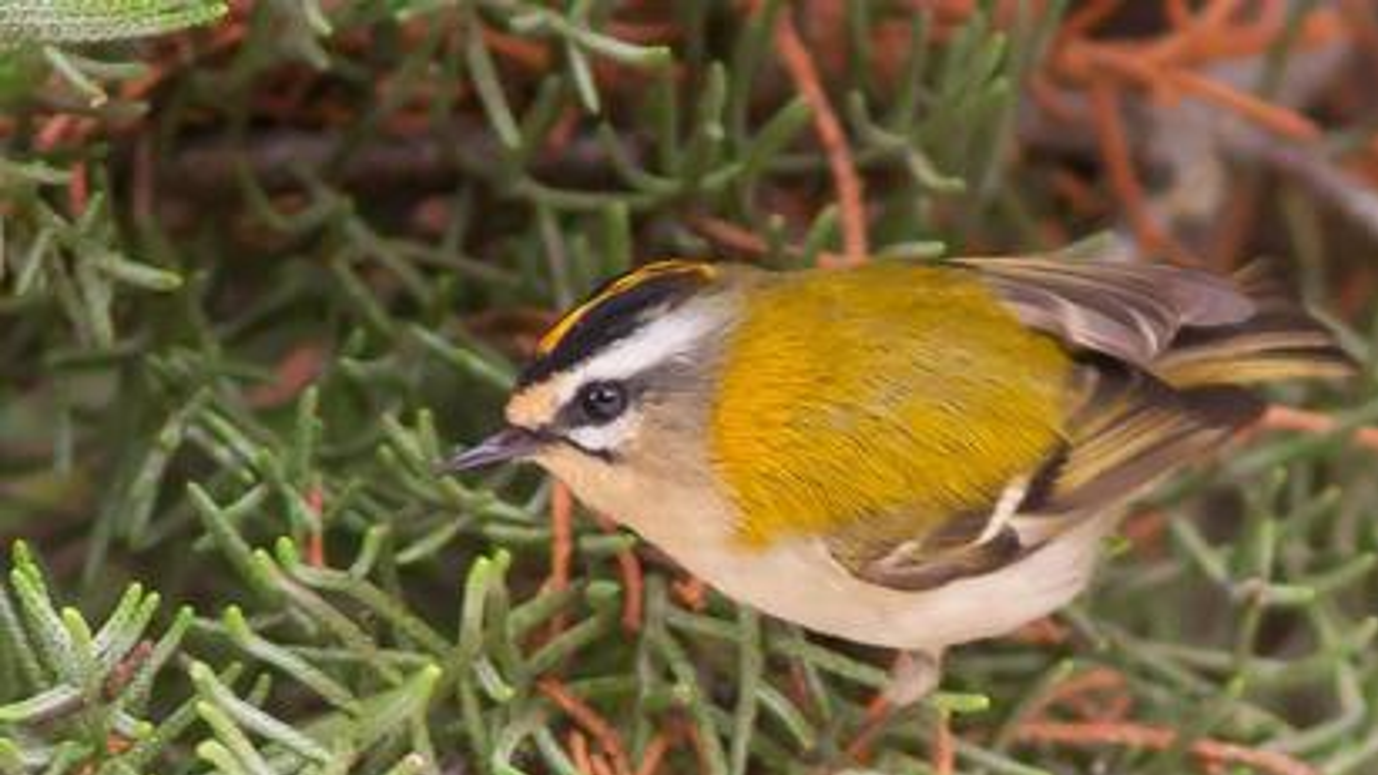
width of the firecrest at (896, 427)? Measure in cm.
4.1 centimeters or so.
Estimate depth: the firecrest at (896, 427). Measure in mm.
Estimated at 336 millimeters.
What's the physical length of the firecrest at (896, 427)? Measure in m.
Best guess, 0.086 meters.
